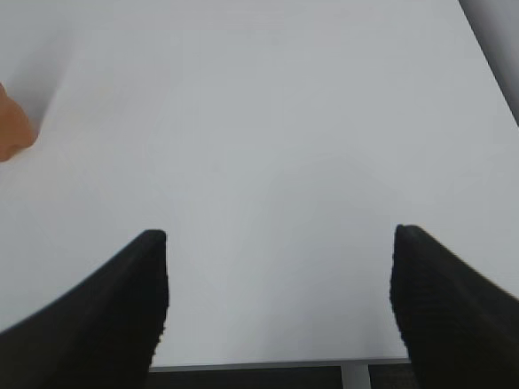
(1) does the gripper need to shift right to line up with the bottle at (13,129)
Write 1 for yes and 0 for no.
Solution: 0
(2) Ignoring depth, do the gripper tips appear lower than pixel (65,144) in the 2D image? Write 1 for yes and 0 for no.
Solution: 1
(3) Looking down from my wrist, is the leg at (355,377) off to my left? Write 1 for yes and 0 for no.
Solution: 0
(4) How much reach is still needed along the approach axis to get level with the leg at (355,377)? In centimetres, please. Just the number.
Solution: 16.1
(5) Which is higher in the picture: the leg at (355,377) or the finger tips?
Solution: the finger tips
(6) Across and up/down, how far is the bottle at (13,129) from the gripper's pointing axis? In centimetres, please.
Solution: left: 25.2; down: 6.6
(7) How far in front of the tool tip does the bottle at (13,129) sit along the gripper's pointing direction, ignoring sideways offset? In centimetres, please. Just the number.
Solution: 30.8
